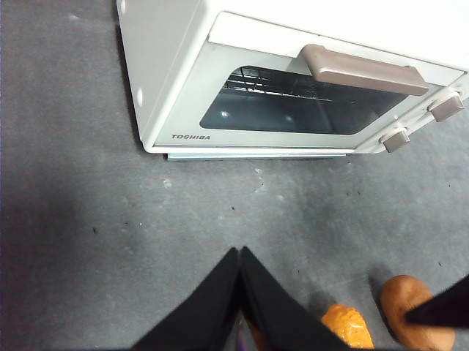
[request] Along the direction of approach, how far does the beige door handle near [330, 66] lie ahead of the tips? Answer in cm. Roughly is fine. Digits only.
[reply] 15
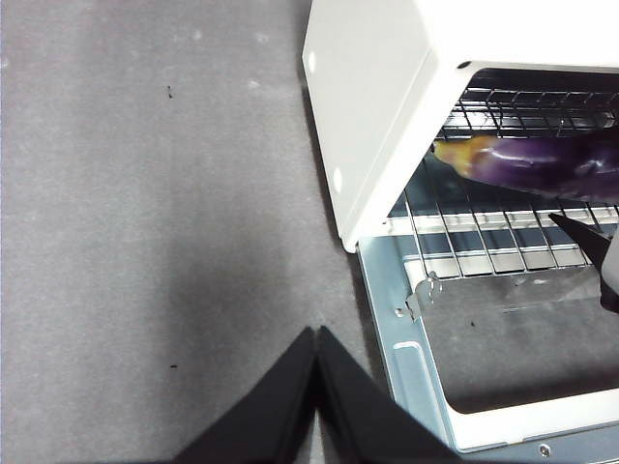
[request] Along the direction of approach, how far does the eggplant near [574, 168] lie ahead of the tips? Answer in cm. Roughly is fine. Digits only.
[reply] 16
